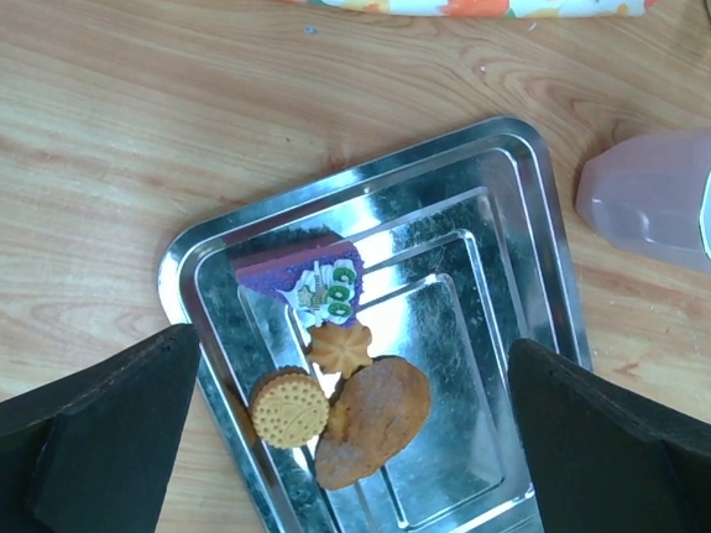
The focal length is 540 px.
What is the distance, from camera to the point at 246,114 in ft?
0.991

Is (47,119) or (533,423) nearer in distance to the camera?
(533,423)

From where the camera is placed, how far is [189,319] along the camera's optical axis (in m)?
0.306

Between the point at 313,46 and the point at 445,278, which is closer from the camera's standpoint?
the point at 313,46

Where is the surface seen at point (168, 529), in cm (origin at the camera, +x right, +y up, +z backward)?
(-11.8, -16.7, -33.2)

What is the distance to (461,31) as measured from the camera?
1.081ft

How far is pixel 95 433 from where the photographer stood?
0.090m

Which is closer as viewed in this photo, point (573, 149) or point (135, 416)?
point (135, 416)

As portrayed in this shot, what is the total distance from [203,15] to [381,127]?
0.116 m

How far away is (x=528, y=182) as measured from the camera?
0.354 meters

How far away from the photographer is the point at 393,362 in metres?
0.347

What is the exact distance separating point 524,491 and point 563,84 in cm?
30.1

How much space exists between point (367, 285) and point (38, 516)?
10.75 inches

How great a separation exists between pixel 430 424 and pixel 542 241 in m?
0.148

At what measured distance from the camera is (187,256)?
0.299 metres

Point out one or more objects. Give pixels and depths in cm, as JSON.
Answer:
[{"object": "brown pastry", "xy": [375, 423], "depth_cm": 33.4}, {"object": "round cookie", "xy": [288, 407], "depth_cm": 32.8}, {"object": "star cookie", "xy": [338, 349], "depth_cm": 33.5}, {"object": "purple cake slice", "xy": [303, 277], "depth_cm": 29.0}, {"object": "tray", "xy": [181, 265], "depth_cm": 29.8}]

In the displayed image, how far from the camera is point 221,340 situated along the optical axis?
1.045 feet

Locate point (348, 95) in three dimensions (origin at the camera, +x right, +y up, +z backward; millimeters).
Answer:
(-4, 101, -316)
